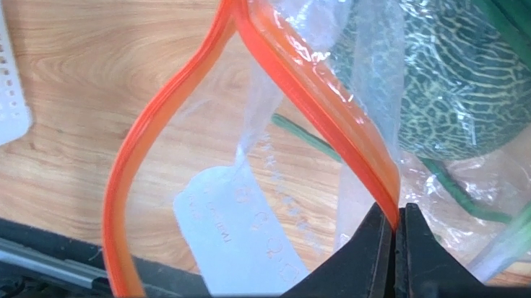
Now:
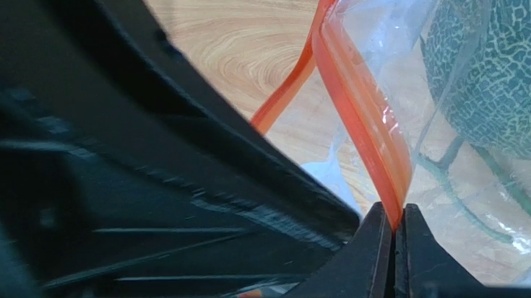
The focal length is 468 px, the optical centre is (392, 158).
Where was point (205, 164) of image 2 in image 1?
moved
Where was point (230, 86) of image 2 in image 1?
[141, 102]
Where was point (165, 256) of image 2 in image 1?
moved
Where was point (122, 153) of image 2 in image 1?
moved
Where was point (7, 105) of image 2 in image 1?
moved
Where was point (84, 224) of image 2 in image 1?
moved
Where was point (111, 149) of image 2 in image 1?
moved
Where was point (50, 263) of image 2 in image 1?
moved
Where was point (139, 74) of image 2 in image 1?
moved
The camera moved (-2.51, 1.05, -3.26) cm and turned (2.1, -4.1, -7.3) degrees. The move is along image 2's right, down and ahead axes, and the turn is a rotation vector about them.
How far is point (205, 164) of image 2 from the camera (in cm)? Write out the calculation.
In image 1: it moved, so can't triangulate
Depth ~ 11.1 cm
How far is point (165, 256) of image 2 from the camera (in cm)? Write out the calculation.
In image 1: it moved, so can't triangulate
Depth ~ 12.4 cm
